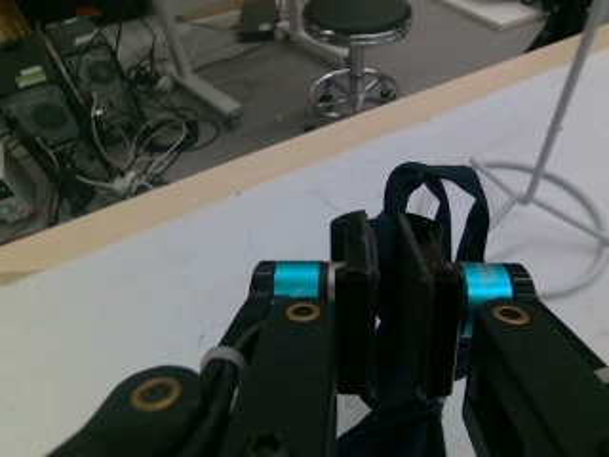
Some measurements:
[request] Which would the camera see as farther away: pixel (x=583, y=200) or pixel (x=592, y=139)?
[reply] pixel (x=592, y=139)
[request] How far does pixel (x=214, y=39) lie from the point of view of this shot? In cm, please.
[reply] 210.5 cm
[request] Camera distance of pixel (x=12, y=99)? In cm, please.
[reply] 115.2 cm
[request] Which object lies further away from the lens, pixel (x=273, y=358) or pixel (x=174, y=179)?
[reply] pixel (x=174, y=179)
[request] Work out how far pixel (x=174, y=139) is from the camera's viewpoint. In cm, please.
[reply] 153.0 cm
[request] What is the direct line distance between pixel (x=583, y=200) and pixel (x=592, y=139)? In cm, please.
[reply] 8.9 cm
